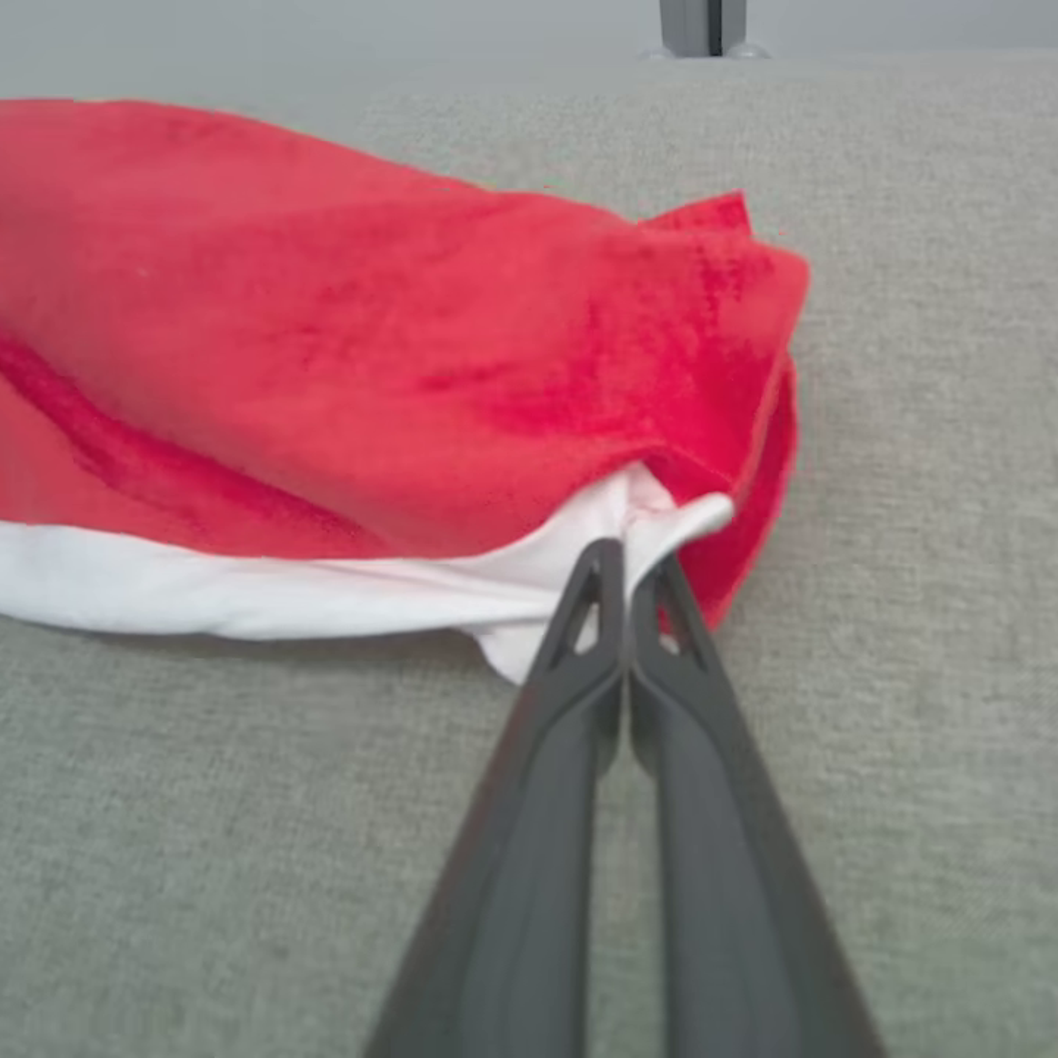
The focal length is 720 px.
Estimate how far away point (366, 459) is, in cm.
13.6
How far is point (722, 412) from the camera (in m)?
0.133
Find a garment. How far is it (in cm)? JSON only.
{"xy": [285, 338], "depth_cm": 14.3}
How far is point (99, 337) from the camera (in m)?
0.144
